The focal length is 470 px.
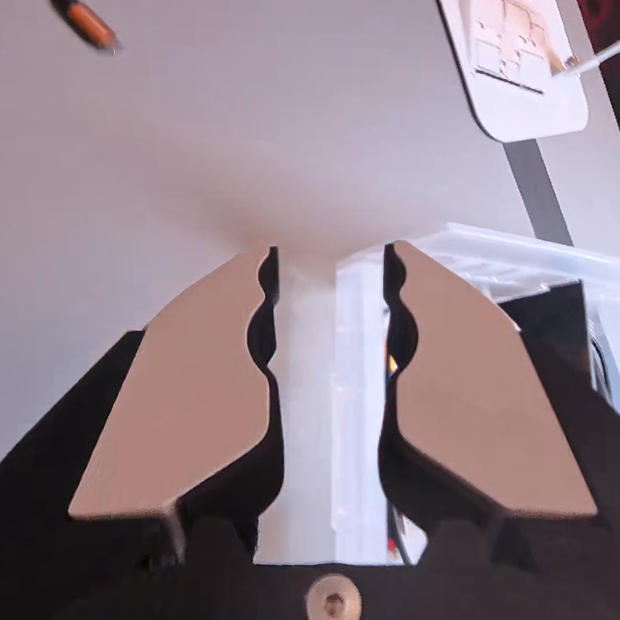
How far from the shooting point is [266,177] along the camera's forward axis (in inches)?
11.05

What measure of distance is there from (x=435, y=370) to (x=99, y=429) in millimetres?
57

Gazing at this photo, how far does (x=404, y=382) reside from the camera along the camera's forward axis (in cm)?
8.2

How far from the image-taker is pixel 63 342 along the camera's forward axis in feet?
0.744

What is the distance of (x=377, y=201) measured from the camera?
31.7 cm

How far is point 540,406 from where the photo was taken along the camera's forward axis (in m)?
0.077

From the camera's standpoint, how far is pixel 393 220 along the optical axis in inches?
12.67

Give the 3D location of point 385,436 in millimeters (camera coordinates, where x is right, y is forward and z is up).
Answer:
(12, 75, -20)

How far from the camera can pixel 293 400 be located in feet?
0.907

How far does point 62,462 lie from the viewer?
0.072 metres

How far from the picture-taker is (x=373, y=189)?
12.45 inches

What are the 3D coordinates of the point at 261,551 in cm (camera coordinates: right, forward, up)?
(-2.4, 26.0, -12.7)

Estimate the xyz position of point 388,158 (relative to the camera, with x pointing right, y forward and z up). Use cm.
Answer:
(5.8, 32.4, 11.0)
